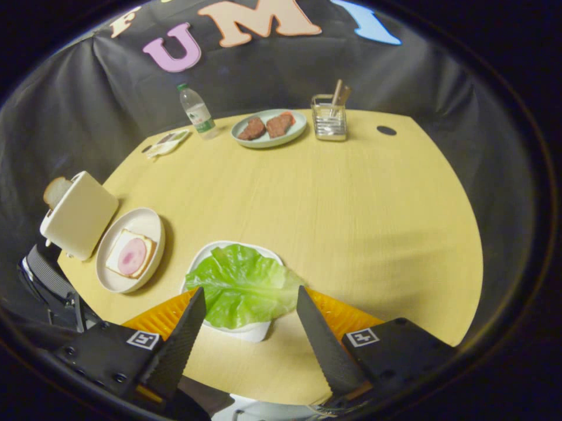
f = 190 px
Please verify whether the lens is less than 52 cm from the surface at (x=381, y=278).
Yep.
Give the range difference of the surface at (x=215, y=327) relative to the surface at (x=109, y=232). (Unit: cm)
-11.5 cm.
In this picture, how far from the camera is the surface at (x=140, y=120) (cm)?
72.3 cm.
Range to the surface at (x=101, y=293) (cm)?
24.1 cm.
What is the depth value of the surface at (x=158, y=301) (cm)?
23.3 cm.
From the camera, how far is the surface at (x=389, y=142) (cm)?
41.3 cm.
